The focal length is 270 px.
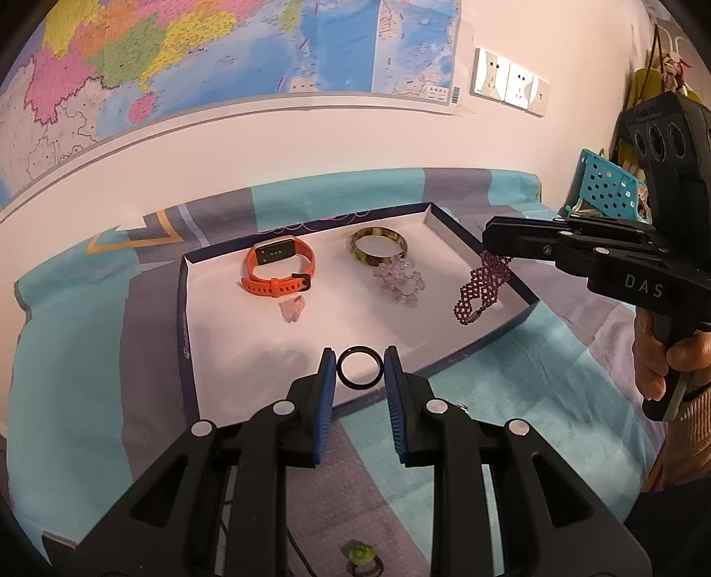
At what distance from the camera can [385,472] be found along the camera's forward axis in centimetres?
14.3

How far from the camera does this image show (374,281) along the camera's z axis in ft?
0.859

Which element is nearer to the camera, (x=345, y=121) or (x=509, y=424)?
(x=509, y=424)

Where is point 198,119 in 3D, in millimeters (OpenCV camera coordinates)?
(-175, -184, 221)

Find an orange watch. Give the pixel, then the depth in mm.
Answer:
(278, 269), 263 mm

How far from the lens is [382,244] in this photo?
305 millimetres

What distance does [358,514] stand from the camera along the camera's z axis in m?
0.121

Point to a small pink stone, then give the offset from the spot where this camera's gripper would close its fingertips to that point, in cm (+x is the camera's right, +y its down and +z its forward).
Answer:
(291, 310), offset (-5.5, -1.5, 9.4)

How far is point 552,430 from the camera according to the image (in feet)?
0.514

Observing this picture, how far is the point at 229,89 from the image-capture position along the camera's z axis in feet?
0.705

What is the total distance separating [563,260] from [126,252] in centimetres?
41.8

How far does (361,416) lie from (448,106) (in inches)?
16.70

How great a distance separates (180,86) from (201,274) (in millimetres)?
211

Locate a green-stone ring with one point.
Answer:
(362,555)

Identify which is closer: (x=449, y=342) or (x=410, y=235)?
(x=449, y=342)

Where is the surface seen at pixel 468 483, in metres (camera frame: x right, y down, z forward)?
(0.026, 0.046, 0.047)

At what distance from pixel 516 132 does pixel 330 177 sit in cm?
40.7

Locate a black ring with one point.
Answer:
[359, 367]

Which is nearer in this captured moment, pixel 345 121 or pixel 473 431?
pixel 473 431

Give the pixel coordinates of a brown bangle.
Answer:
[378,247]

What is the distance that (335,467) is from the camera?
0.471ft

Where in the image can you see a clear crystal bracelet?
(400, 280)

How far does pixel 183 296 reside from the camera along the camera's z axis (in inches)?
7.83
